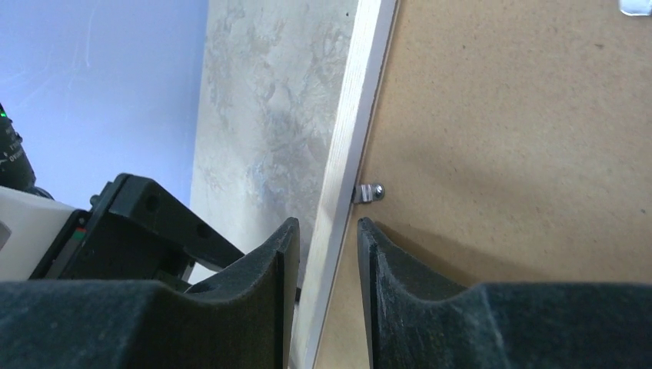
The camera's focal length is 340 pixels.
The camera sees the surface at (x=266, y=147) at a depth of 26.0 centimetres.
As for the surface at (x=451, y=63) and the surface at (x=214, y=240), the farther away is the surface at (x=214, y=240).
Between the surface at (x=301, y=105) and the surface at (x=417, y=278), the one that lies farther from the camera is the surface at (x=301, y=105).
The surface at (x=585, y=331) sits 3.1 centimetres from the camera.
